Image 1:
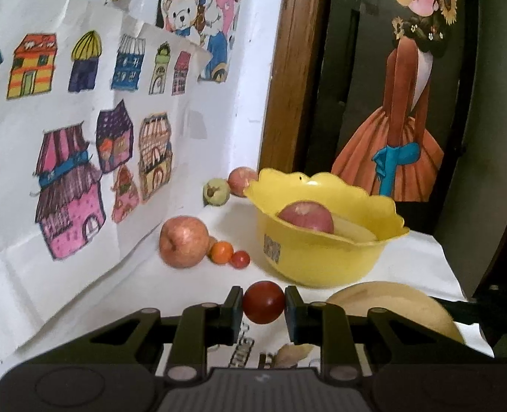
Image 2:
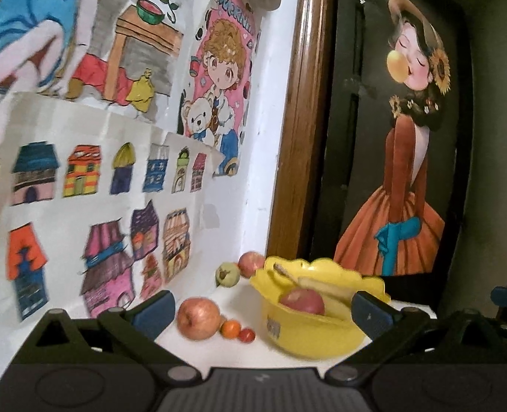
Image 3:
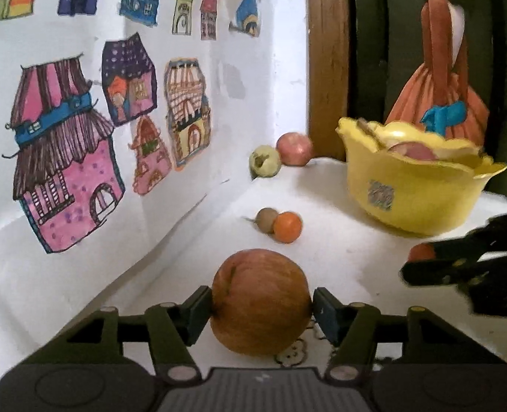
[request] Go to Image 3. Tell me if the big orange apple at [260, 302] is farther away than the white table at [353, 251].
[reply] No.
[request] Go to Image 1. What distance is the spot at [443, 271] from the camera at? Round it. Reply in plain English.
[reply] 41 centimeters from the camera.
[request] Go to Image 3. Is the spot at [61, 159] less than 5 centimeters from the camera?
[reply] No.
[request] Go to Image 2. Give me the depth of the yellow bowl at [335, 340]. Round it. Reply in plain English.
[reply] It's about 31 centimeters away.
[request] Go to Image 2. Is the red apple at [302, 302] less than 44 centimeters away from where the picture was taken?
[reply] Yes.
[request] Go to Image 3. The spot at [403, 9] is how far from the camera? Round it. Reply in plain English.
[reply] About 57 centimeters from the camera.
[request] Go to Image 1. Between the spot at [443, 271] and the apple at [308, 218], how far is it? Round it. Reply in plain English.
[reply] Somewhere around 32 centimeters.
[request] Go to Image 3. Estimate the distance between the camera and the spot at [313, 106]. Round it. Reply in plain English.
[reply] 51 centimeters.
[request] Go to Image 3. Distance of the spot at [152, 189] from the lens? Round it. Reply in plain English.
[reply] Estimated at 21 centimeters.
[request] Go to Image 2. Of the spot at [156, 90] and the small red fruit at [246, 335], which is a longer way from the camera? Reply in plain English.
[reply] That's the small red fruit at [246, 335].
